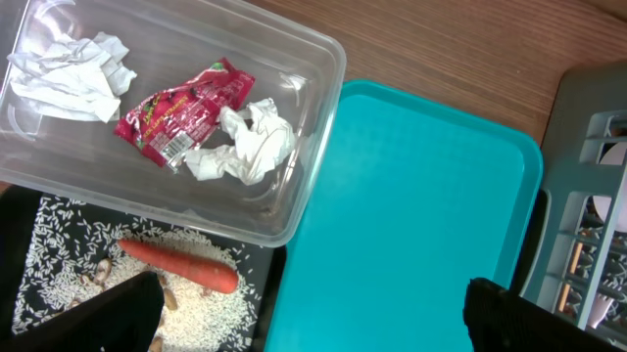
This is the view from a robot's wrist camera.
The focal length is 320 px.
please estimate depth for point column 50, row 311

~33.2 cm.

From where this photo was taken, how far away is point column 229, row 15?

~27.6 cm.

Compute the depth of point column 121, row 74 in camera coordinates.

~30.9 cm.

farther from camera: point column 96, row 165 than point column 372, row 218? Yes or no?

No.

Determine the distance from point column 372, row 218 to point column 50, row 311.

~36.6 cm.

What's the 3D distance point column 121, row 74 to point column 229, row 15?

~12.6 cm.

